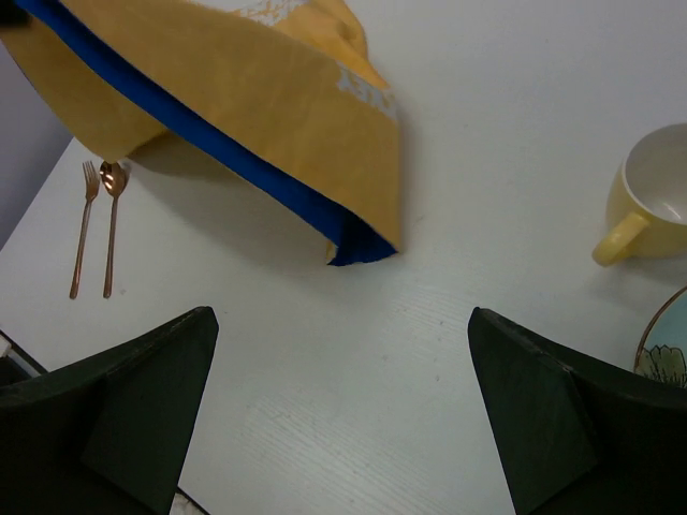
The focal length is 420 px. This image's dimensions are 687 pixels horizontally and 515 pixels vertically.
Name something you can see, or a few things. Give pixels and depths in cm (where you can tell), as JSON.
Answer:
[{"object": "cup", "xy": [655, 204]}, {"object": "copper fork", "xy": [84, 225], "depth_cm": 61.9}]

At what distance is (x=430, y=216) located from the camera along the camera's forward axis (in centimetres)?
43.6

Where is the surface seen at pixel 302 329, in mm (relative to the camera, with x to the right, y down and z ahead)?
(-39, 77, 442)

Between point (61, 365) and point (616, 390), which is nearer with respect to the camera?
point (616, 390)

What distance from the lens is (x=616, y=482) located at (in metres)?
0.07

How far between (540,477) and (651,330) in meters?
0.30

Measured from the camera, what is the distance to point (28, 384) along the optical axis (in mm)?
80

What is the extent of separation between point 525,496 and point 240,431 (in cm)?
37.8

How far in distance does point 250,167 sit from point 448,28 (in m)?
0.35

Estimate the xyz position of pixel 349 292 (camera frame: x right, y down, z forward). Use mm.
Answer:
(10, 38, 437)

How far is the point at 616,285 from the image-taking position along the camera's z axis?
1.176 ft

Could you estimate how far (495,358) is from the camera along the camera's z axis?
122 millimetres

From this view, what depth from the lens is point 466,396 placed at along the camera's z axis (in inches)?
14.55

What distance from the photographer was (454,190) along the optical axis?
0.44m

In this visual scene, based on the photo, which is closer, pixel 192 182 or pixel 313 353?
pixel 313 353

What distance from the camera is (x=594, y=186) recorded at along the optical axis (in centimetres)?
39.2

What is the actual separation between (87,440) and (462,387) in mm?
345

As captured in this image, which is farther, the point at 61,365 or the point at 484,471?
the point at 61,365
